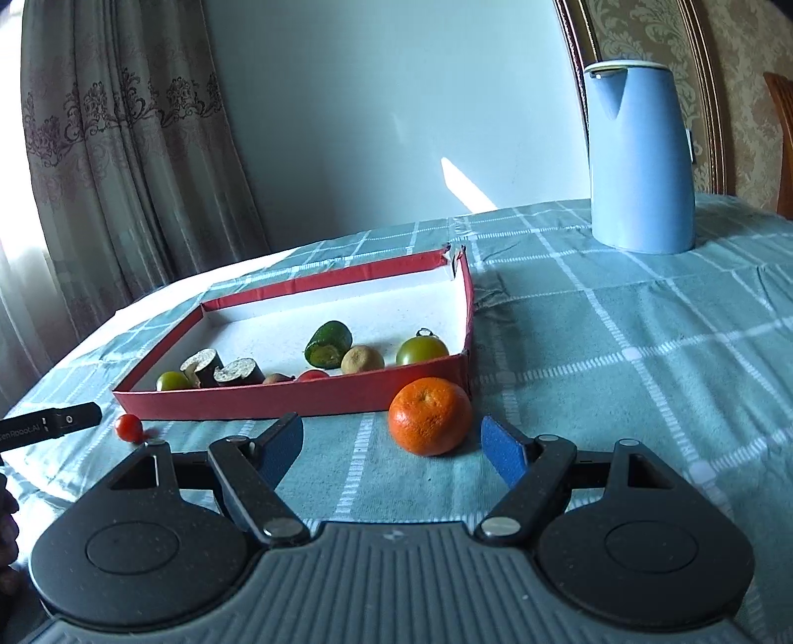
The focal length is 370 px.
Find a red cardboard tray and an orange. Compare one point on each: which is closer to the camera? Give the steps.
Red cardboard tray: at (384, 300), depth ≈ 36.4 cm
Orange: at (430, 416), depth ≈ 17.5 cm
Depths: 17.5 < 36.4
Answer: orange
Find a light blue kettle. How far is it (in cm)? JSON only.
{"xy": [640, 153], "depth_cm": 30.0}
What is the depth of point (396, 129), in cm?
100.4
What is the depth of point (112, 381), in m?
0.362
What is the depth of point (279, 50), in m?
0.971
